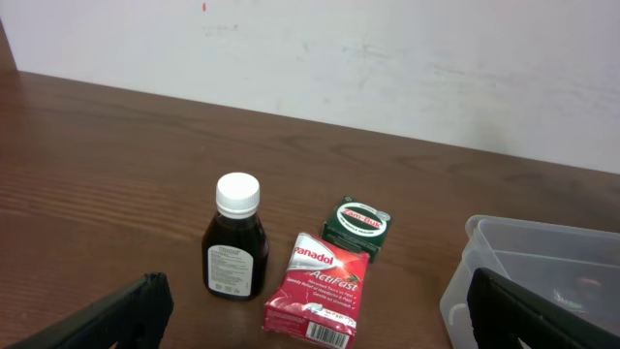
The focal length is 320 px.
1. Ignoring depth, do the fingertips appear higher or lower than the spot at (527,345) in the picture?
In the picture, the fingertips appear higher than the spot at (527,345).
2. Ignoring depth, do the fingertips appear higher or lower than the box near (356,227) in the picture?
In the picture, the fingertips appear lower than the box near (356,227).
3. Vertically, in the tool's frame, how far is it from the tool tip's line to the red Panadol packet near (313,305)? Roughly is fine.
12 centimeters down relative to the gripper axis.
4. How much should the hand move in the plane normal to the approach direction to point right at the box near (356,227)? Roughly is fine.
Go 5 centimeters to the right and 12 centimeters down.
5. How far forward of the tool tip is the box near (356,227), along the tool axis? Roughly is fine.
20 centimeters more.
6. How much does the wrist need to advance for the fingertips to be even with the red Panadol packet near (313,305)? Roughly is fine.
The red Panadol packet near (313,305): 10 centimeters.
